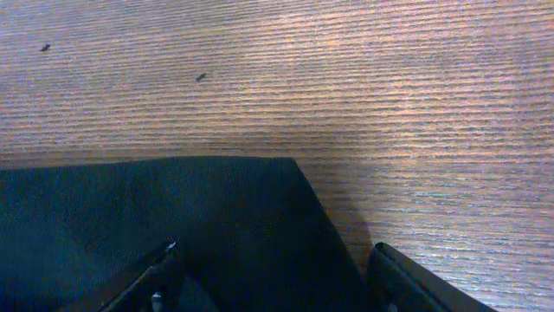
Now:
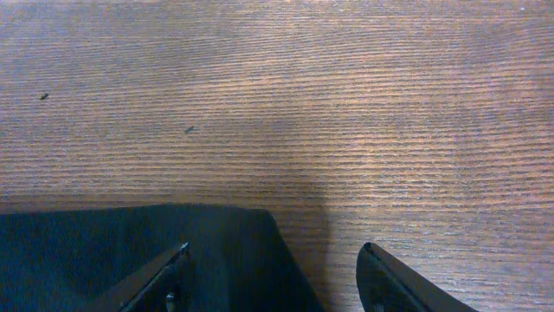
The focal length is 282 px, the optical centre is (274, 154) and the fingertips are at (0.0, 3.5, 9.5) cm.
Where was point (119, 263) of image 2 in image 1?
[129, 220]
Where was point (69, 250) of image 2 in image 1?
[75, 204]
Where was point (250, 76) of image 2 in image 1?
[268, 15]
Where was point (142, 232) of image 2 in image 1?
[151, 187]
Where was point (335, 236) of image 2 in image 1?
[367, 191]
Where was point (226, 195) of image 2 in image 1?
[243, 147]
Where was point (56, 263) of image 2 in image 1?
[62, 218]
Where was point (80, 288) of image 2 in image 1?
[90, 246]
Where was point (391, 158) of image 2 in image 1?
[434, 102]
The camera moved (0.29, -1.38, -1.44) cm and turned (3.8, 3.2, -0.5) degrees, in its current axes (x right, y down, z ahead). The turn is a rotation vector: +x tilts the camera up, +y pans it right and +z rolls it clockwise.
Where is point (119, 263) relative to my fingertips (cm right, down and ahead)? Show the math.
Match in image 1: (129, 220)
Lens distortion: small
With the camera's turn undone = (129, 220) rotated by (-3.8, -3.2, 0.5) degrees = (105, 241)
Parallax in y = 241 - 263 = -22 px
Pixels from centre = 241 - 154 = 87 px
Depth = (focal length · move down - pixels from centre · move ahead) / parallax = (282 · (-1.38) - 87 · (-1.44)) / (-22) = (-389.16 - (-125.28)) / (-22) = -263.88 / (-22) = 12.0 cm
Right of the camera = (x - centre x) · depth / focal length = (119 - 274) · 12.0 / 282 = -6.6 cm
Down from the camera = (y - centre y) · depth / focal length = (263 - 154) · 12.0 / 282 = 4.6 cm
Offset = (right, down, depth) - fingertips = (-6.6, 4.6, 12.0) - (0.0, 3.5, 9.5) = (-6.6, 1.1, 2.5) cm
If I closed now, would that point be between the fingertips? no
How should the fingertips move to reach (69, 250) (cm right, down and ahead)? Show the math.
Match in image 1: (75, 204)
Lens distortion: small
With the camera's turn undone = (75, 204) rotated by (-3.8, -3.2, 0.5) degrees = (47, 224)
Parallax in y = 224 - 250 = -26 px
Pixels from centre = 224 - 154 = 70 px
Depth = (focal length · move down - pixels from centre · move ahead) / parallax = (282 · (-1.38) - 70 · (-1.44)) / (-26) = (-389.16 - (-100.8)) / (-26) = -288.36 / (-26) = 11.1 cm
Right of the camera = (x - centre x) · depth / focal length = (69 - 274) · 11.1 / 282 = -8.1 cm
Down from the camera = (y - centre y) · depth / focal length = (250 - 154) · 11.1 / 282 = 3.8 cm
Offset = (right, down, depth) - fingertips = (-8.1, 3.8, 11.1) - (0.0, 3.5, 9.5) = (-8.1, 0.3, 1.6) cm
If I closed now, would that point be between the fingertips? no
